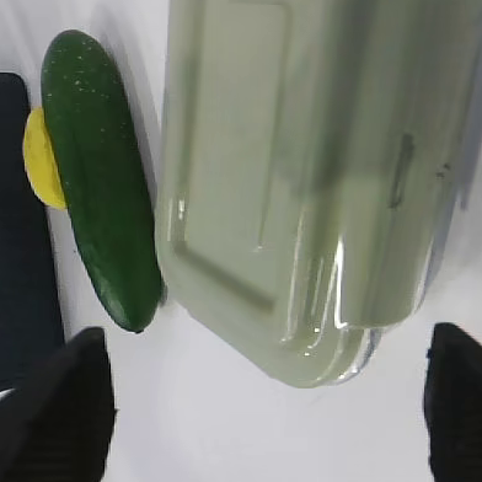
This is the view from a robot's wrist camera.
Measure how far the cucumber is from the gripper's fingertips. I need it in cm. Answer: Approximately 22.2 cm.
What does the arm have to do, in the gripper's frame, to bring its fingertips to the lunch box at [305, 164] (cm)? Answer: 1.2 cm right, 2.6 cm up and 5.0 cm forward in the hand's frame.
